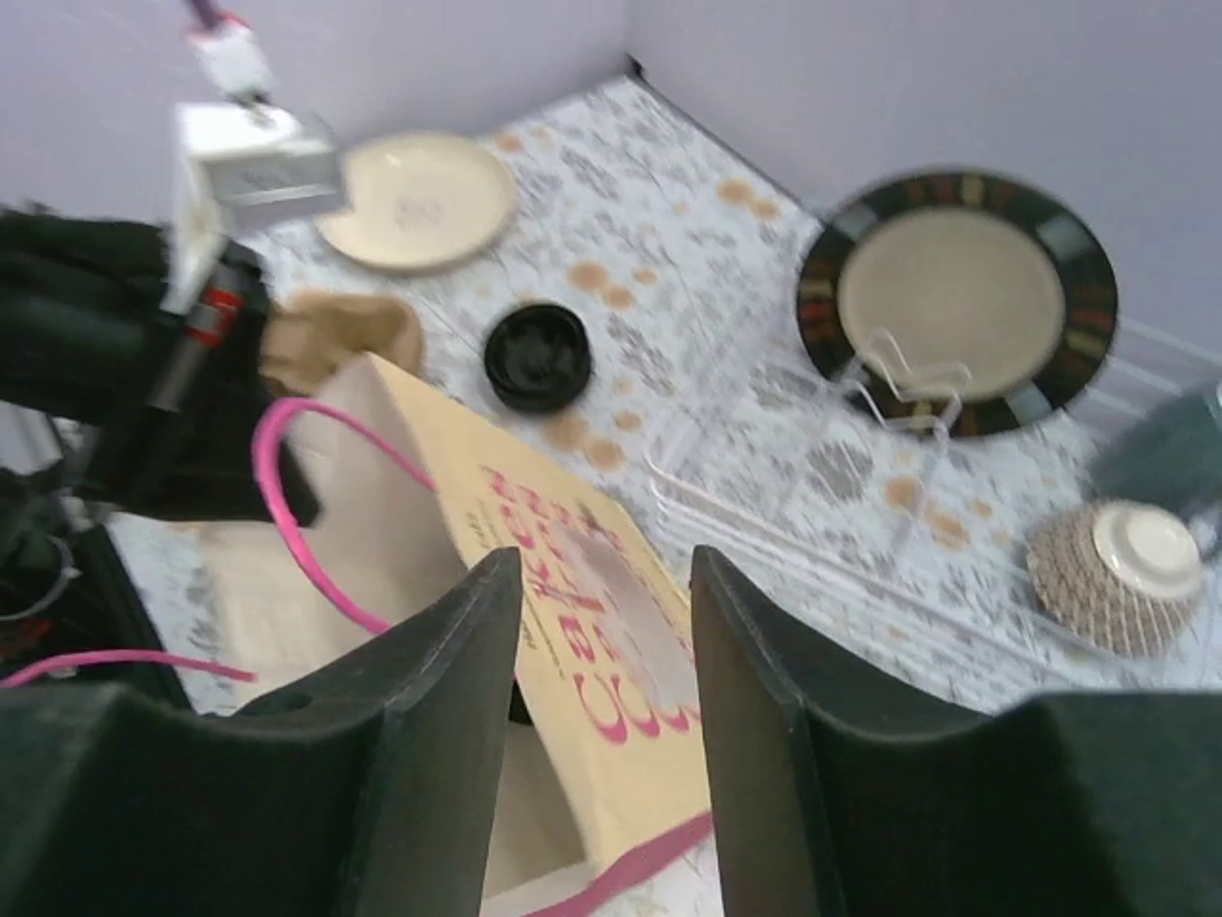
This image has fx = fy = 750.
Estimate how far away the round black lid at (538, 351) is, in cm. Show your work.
True span ≈ 9.5 cm
Edges: (538, 302), (538, 411)
Apparent span = 411 − 302 = 109 px
Depth = focal length × true span / apparent span = 750 × 9.5 / 109 = 65.4 cm
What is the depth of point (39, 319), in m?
0.238
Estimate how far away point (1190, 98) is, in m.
0.499
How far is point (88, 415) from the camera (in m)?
0.259
